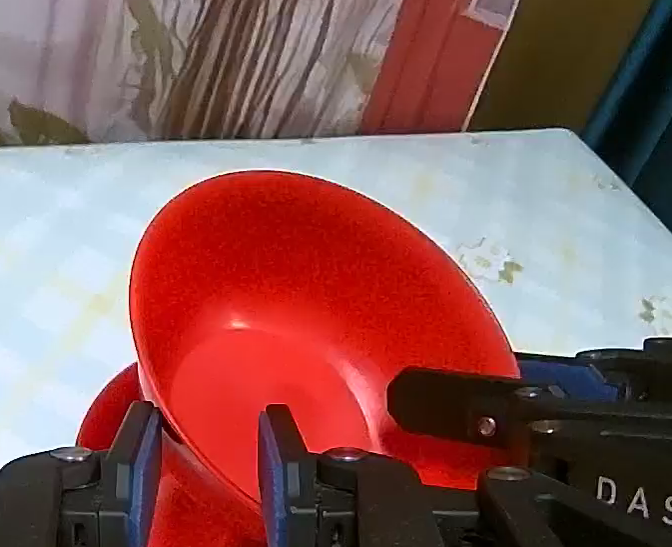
How far back from the lens is the surface at (280, 396)?
[A] 21.5 cm
[B] 73.3 cm
[C] 39.7 cm
[A]
How far back from the lens is the surface at (30, 46)?
[A] 87.8 cm
[B] 42.0 cm
[B]
How far back from the lens is the surface at (386, 141)?
[A] 53.4 cm
[B] 33.4 cm
[C] 85.3 cm
[D] 20.9 cm
[A]
How far back from the lens is the surface at (530, 176)?
[A] 36.8 cm
[B] 24.2 cm
[C] 55.8 cm
[C]
How far back from the lens is the surface at (407, 7)?
[A] 50.9 cm
[B] 83.4 cm
[A]
How far back from the lens is the surface at (420, 447)?
[A] 9.7 cm
[B] 21.1 cm
[C] 4.5 cm
[B]
